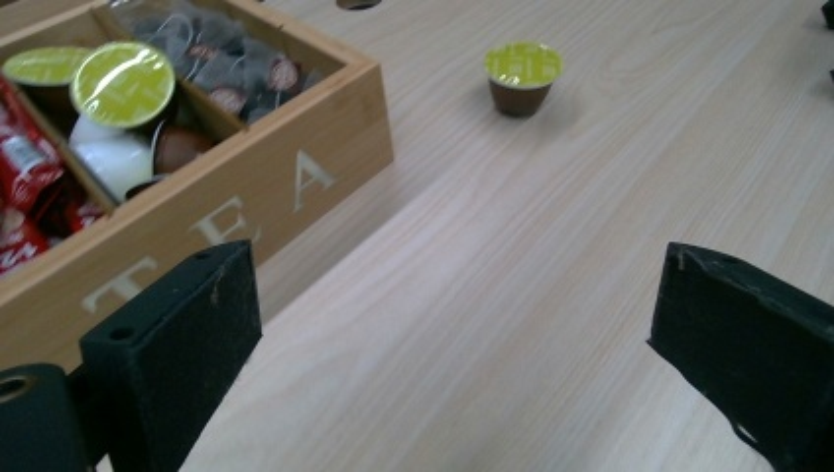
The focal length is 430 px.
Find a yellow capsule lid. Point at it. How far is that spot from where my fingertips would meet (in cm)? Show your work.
Where the fingertips would meet: pixel (453, 264), depth ≈ 11.4 cm
Yellow capsule lid: pixel (122, 83), depth ≈ 23.4 cm
Ahead = object depth - fingertip depth = 23.4 - 11.4 = 12.0 cm
Right of the fingertips ≈ -17.2 cm
Down from the fingertips ≈ -9.2 cm
Straight-line distance = √(ahead² + right² + down²) = √(12.0² + (-17.2)² + (-9.2)²) = 22.9 cm
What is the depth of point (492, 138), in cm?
30.2
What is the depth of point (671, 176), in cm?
27.2
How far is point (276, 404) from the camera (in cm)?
20.4
